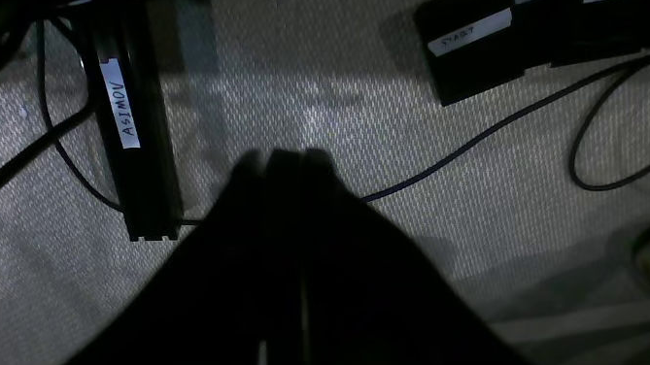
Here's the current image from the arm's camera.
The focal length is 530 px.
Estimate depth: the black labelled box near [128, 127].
The camera is 50.4 cm from the black labelled box near [128, 127].
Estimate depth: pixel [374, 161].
The camera is 63.3 cm from pixel [374, 161].
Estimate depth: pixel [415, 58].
The camera is 57.5 cm from pixel [415, 58].
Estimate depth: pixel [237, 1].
The camera is 53.4 cm from pixel [237, 1].
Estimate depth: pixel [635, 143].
The camera is 64.4 cm from pixel [635, 143].
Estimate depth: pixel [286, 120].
The camera is 59.6 cm from pixel [286, 120].
